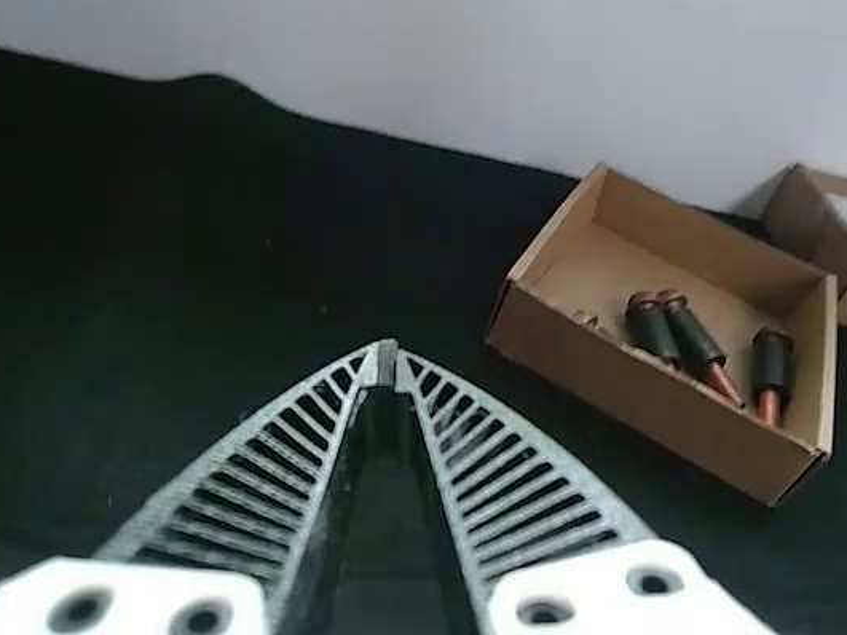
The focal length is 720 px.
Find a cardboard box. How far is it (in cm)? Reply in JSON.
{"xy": [656, 420], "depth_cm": 33.6}
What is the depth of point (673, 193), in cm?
51.9
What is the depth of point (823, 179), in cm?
50.9
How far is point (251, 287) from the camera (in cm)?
33.7
